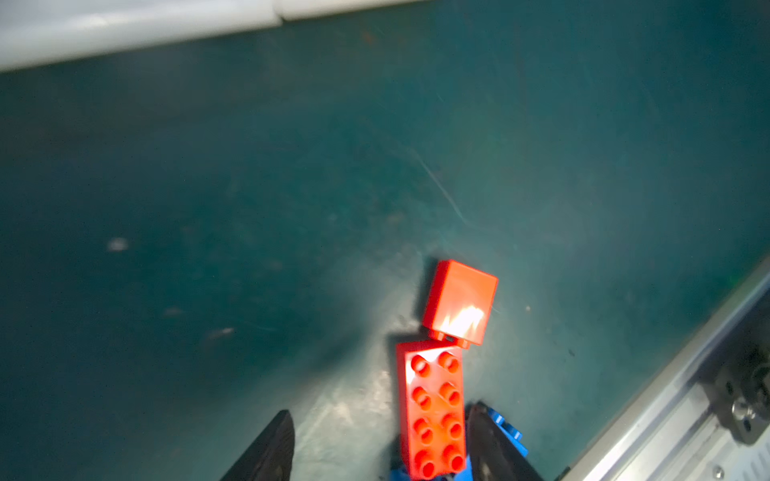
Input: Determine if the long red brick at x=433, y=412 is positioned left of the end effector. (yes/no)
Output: no
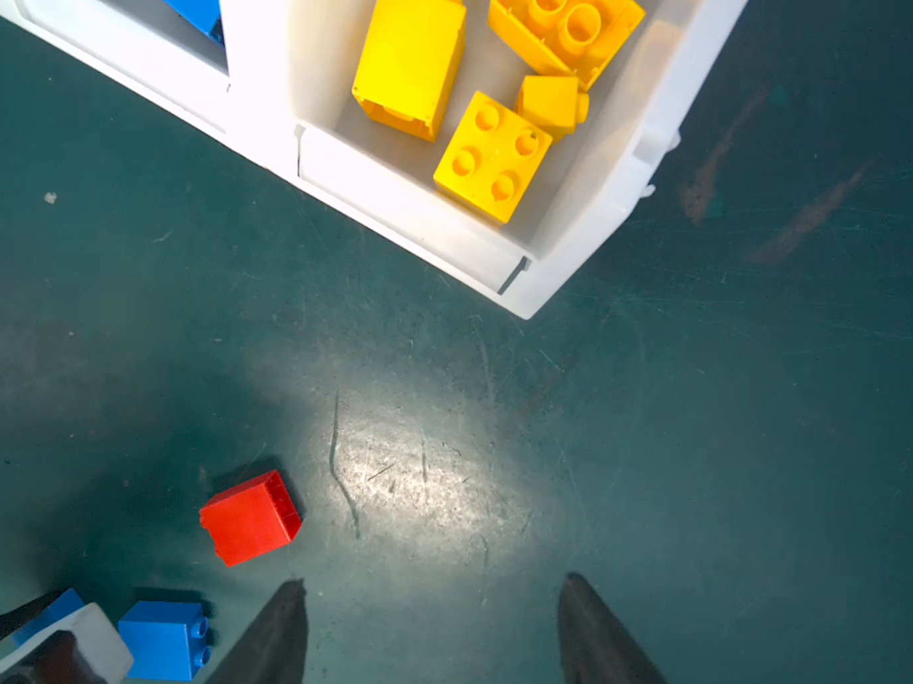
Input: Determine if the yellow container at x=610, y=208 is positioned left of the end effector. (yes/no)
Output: no
